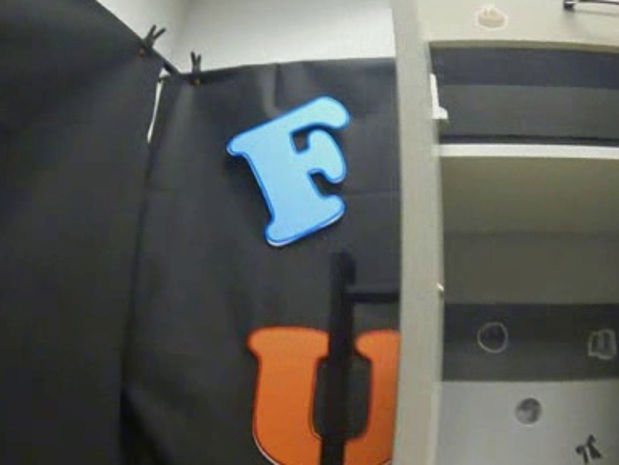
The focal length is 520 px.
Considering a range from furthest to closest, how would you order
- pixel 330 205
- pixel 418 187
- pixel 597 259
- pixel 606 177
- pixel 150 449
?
pixel 330 205 > pixel 150 449 > pixel 597 259 > pixel 606 177 > pixel 418 187

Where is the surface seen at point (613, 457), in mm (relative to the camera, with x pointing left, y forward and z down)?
(-419, 545, 331)

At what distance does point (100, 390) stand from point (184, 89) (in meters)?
0.730

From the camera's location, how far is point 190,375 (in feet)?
2.605

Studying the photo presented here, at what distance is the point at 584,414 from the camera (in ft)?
1.886

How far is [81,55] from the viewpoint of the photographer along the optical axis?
0.808 meters

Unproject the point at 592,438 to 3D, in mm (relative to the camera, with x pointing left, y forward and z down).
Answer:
(-385, 561, 300)

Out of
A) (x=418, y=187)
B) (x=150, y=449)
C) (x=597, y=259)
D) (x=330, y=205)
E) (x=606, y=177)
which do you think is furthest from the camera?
(x=330, y=205)

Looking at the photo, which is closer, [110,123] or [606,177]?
[606,177]

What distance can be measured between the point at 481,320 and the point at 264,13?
4.933 ft

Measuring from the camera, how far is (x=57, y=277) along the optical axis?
2.281 feet

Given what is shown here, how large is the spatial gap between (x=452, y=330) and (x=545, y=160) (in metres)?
0.316

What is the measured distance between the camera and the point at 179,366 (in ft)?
2.612

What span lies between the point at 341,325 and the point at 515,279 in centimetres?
31.5

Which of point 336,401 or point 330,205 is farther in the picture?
point 330,205

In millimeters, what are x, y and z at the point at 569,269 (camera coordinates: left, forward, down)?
(-354, 634, 49)

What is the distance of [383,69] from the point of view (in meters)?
1.081

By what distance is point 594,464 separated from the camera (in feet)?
1.802

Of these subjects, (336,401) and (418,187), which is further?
(336,401)

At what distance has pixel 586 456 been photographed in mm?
556

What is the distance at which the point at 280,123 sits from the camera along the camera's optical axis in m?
1.034

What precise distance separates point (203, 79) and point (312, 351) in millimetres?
709

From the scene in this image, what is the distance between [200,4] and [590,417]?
193.0 centimetres
